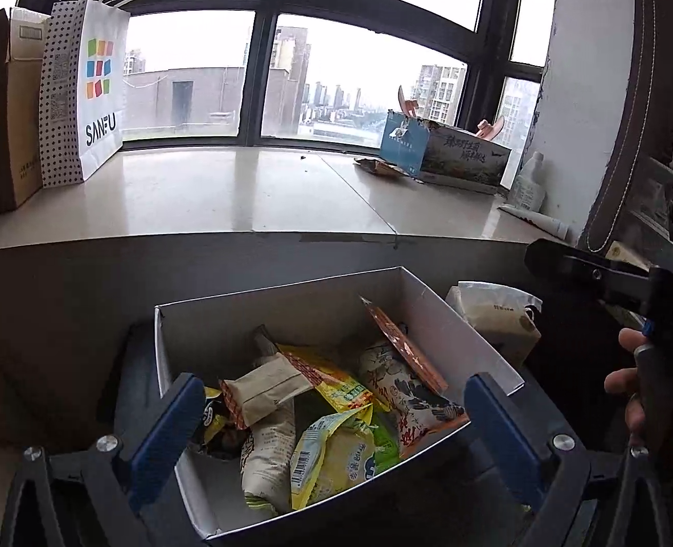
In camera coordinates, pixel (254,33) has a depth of 645 mm.
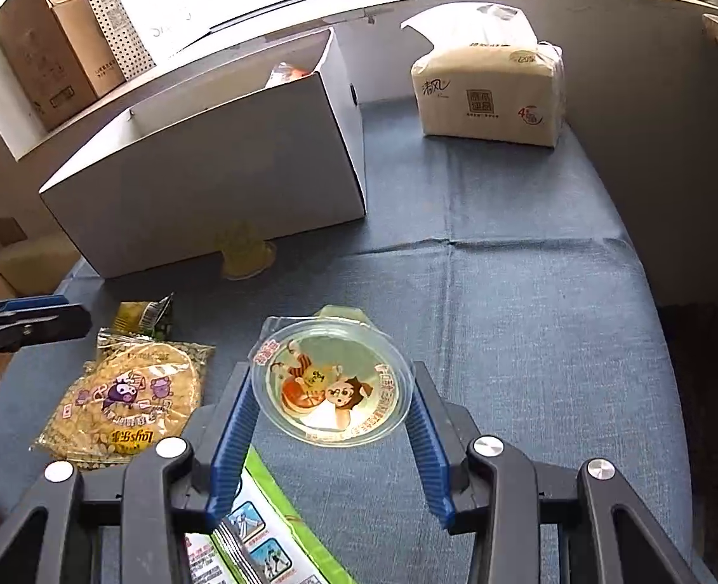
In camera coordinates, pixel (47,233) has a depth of 856 mm.
